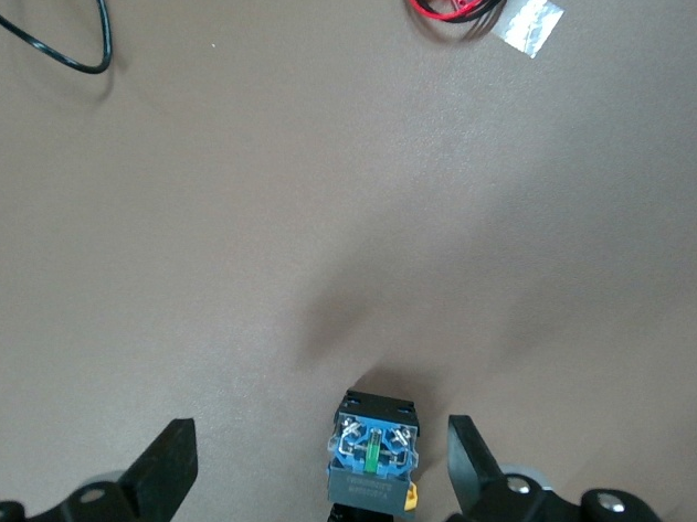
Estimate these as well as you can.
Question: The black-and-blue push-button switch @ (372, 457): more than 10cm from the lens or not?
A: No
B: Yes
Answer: B

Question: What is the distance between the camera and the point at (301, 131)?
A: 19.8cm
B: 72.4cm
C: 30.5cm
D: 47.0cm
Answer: A

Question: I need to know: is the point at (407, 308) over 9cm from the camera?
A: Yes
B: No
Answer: A

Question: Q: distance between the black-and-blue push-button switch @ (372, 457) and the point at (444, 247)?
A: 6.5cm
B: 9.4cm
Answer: B

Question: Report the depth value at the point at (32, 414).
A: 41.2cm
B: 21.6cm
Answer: B

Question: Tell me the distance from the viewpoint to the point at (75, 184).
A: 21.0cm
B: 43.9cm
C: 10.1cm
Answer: A

